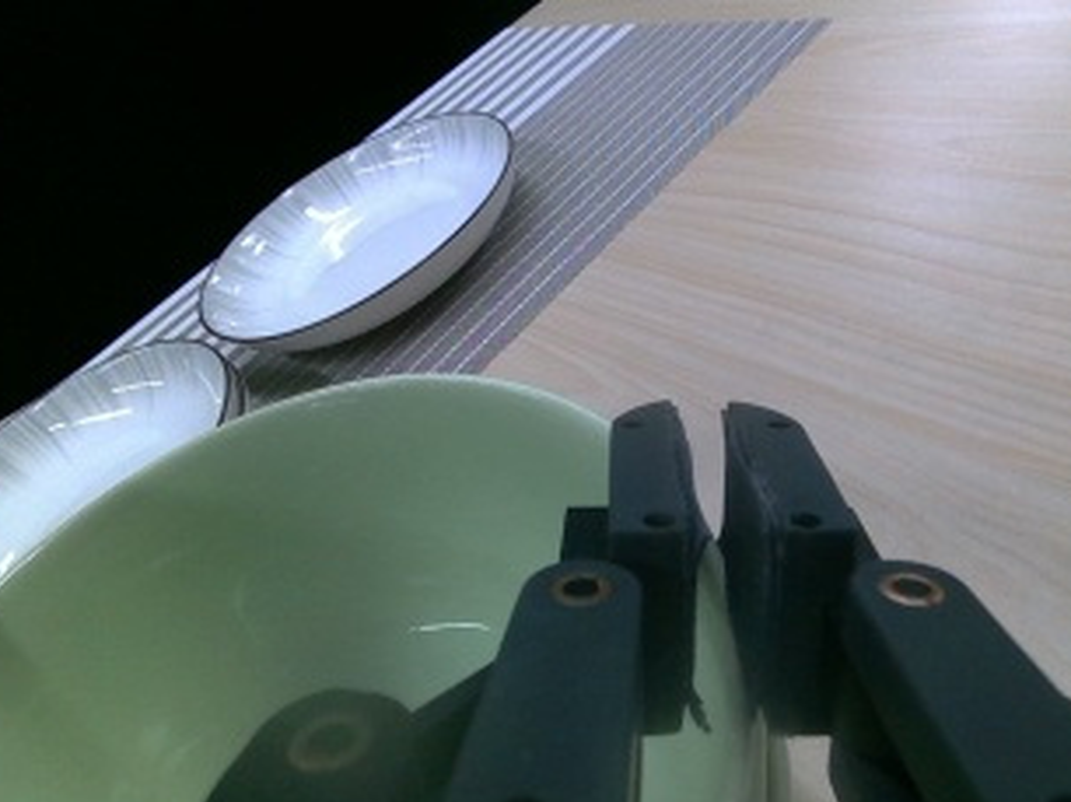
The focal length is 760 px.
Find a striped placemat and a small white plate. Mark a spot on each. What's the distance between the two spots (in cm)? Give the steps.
Striped placemat: at (614, 96), depth: about 44.2 cm
Small white plate: at (379, 225), depth: about 44.3 cm
Offset in the image plane: about 15.6 cm
Depth offset = 44.3 - 44.2 = 0.1 cm
Distance = sqrt(offset in the image plane^2 + depth offset^2) = sqrt(15.6^2 + 0.1^2) = 15.6 cm
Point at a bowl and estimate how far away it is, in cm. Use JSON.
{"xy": [306, 562], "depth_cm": 17.8}
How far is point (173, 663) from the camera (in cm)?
17.0
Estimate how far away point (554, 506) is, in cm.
15.4
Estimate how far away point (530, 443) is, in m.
0.149
